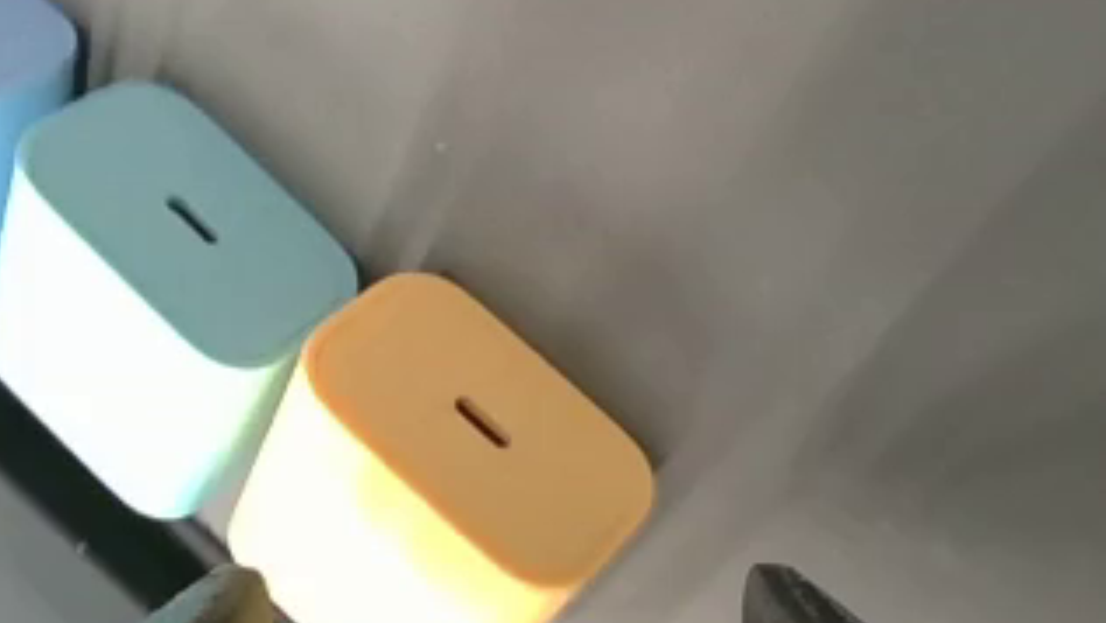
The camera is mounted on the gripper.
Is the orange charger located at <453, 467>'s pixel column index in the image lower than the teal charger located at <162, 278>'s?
no
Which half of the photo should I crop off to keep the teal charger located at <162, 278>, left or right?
right
